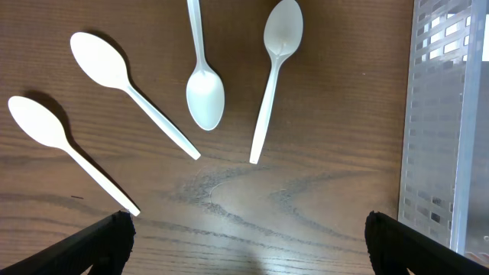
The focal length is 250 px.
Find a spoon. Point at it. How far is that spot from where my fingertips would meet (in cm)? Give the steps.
Where the fingertips would meet: at (244, 225), depth ~ 9.5 cm
Spoon: at (99, 59), depth ~ 24.5 cm
Forward = object depth - fingertip depth = 24.5 - 9.5 = 15.0 cm
Right of the fingertips ~ -14.5 cm
Down from the fingertips ~ -11.1 cm
Total distance = sqrt(forward**2 + right**2 + down**2) = sqrt(15.0**2 + (-14.5)**2 + (-11.1)**2) = 23.6 cm
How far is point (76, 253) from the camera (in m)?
0.07
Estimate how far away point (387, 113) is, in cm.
25.0
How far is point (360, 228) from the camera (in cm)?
25.8
